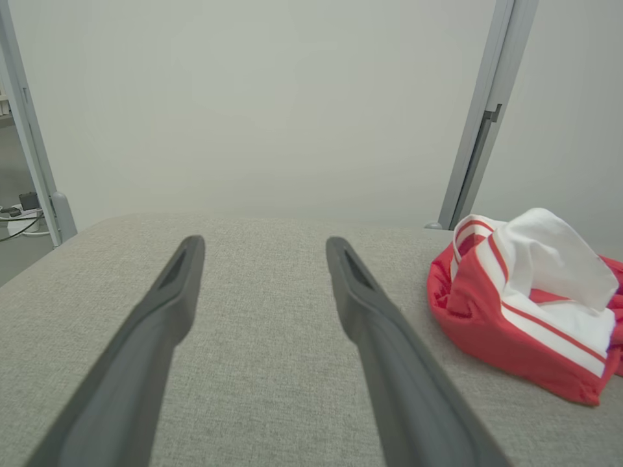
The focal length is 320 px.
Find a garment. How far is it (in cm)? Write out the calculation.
Location: (568, 316)
Edges: (536, 383), (593, 252)
Apparent size = √((593 - 536)² + (383 - 252)²) = 143 px
Physical size ≈ 9.6 cm
Depth = focal length × physical size / apparent size = 320 × 9.6 / 143 = 21.5 cm
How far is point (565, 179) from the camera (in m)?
0.633
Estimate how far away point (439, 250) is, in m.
0.364
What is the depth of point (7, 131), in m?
2.387
